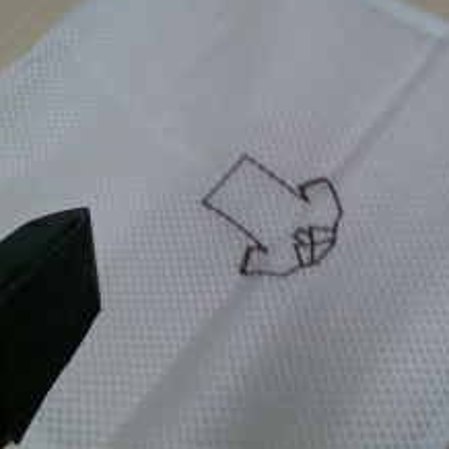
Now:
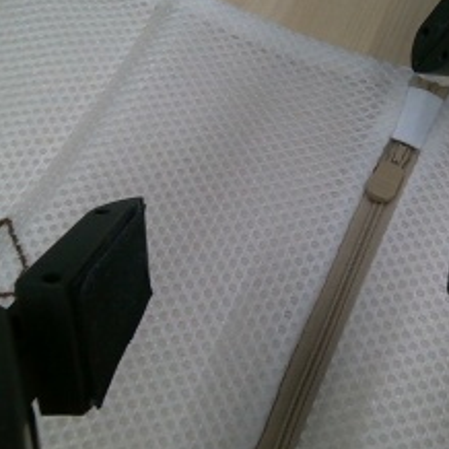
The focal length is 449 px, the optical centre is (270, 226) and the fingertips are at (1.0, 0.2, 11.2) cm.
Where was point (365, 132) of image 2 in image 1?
out of view
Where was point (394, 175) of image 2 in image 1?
out of view
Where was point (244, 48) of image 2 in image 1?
out of view
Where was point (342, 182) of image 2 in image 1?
out of view
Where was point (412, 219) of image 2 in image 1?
out of view
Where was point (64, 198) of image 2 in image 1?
[363, 171]
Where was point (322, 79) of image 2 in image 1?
out of view
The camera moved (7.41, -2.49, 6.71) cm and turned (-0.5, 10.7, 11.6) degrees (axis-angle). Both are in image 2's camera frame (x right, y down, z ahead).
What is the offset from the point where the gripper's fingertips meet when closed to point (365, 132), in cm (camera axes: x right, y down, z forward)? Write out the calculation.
In image 1: out of view, so can't triangulate
Estimated depth ≈ 17.9 cm
Right of the camera = (x − centre x) × depth ÷ focal length = (365 − 270) × 17.9 ÷ 449 = 3.8 cm
Down from the camera = (y − centre y) × depth ÷ focal length = (132 − 226) × 17.9 ÷ 449 = -3.7 cm
Offset = (right, down, depth) − fingertips = (3.8, -3.7, 17.9) − (1.0, 0.2, 11.2) = (2.8, -3.9, 6.7) cm
If I closed now, would that point be between the fingertips? no
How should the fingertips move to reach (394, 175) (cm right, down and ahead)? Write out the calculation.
In image 1: out of view, so can't triangulate
Estimated depth ≈ 17.2 cm
Right of the camera = (x − centre x) × depth ÷ focal length = (394 − 270) × 17.2 ÷ 449 = 4.8 cm
Down from the camera = (y − centre y) × depth ÷ focal length = (175 − 226) × 17.2 ÷ 449 = -2.0 cm
Offset = (right, down, depth) − fingertips = (4.8, -2.0, 17.2) − (1.0, 0.2, 11.2) = (3.8, -2.2, 6.0) cm
If I closed now, would that point be between the fingertips? no
